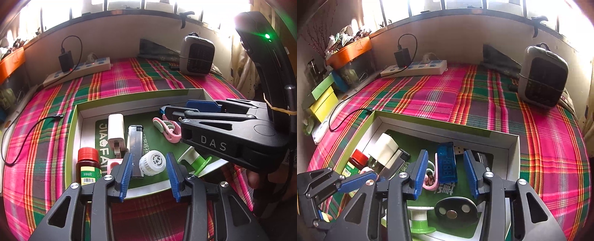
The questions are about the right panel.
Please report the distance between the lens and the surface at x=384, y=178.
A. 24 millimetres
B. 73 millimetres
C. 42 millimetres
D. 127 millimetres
D.
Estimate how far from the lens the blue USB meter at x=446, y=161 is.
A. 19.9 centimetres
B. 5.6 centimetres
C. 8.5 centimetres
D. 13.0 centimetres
D.
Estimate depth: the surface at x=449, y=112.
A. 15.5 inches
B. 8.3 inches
B.
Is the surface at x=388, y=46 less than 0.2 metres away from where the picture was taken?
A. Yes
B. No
B.
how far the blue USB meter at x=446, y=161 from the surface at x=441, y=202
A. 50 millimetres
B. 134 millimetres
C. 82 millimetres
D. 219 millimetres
A.
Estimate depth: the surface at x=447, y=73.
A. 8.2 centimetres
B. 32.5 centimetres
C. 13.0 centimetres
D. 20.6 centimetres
B.
